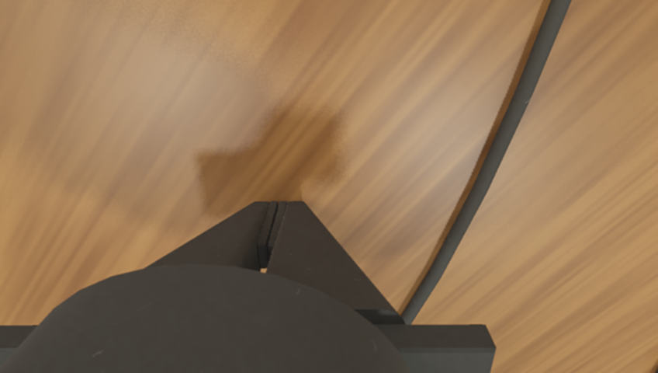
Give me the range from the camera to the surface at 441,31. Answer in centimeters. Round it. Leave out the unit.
10
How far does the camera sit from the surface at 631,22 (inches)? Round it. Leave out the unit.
4
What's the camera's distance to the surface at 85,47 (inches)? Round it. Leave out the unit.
4
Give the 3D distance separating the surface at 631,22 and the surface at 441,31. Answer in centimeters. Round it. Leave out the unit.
5
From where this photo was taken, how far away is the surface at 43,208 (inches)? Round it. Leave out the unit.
5
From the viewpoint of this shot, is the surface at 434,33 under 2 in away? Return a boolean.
false
